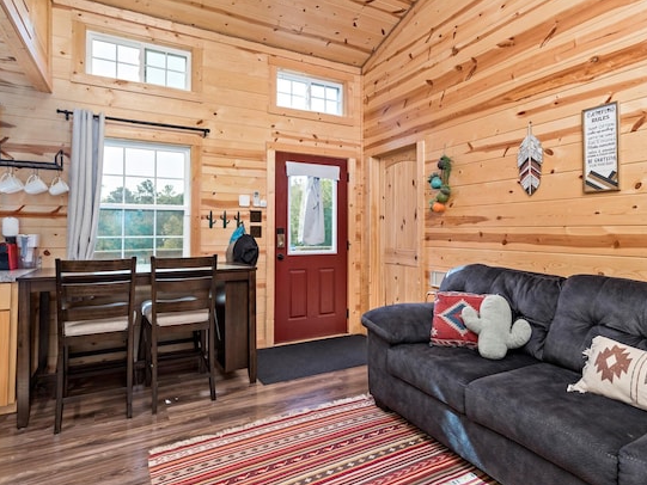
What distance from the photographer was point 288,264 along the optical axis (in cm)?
421

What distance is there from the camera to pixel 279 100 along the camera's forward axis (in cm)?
423

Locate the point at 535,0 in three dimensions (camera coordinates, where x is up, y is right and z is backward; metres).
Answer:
(1.71, 1.49, -2.71)

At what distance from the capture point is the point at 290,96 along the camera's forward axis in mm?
4301

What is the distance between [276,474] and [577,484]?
4.19ft

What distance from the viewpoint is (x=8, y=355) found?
255 cm

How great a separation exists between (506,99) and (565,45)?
18.9 inches

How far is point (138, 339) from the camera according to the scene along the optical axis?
335 centimetres

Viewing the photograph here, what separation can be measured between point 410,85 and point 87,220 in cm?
319

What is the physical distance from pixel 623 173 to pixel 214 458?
2.80 meters

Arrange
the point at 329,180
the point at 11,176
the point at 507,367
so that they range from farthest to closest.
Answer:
the point at 329,180 > the point at 11,176 > the point at 507,367

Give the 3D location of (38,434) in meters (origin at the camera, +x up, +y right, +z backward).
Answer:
(-1.14, -1.69, -2.30)

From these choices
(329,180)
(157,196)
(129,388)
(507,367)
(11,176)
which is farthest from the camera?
(329,180)

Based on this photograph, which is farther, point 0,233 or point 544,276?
point 0,233

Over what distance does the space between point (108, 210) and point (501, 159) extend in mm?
3318

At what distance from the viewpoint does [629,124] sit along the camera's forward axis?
222 cm

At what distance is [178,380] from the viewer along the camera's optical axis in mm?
3091

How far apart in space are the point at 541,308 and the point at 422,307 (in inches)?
27.6

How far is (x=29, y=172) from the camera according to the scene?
3.10m

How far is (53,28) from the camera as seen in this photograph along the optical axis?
3168 mm

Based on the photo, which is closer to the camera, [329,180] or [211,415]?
[211,415]

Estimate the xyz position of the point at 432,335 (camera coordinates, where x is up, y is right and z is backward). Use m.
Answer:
(-0.58, 0.68, -2.42)

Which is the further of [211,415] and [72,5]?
[72,5]
